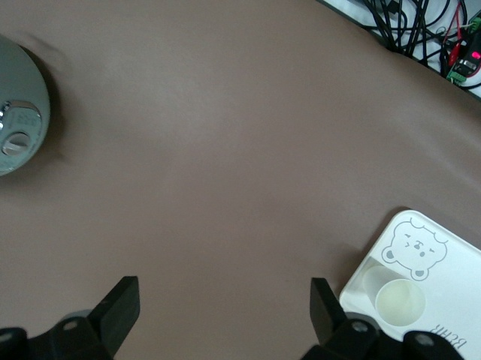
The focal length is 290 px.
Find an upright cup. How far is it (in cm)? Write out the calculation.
Pixel: (400, 299)
Edges: (381, 317), (402, 277)
Span in the image = sqrt((402 - 381)**2 + (317 - 277)**2) = 45 px
Real span ~ 7.3 cm
Depth = focal length * real span / span in the image = 290 * 7.3 / 45 = 47.0 cm
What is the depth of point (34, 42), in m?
0.507
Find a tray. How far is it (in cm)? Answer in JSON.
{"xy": [458, 296], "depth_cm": 51.3}
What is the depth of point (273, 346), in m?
0.536
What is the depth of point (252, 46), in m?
0.492
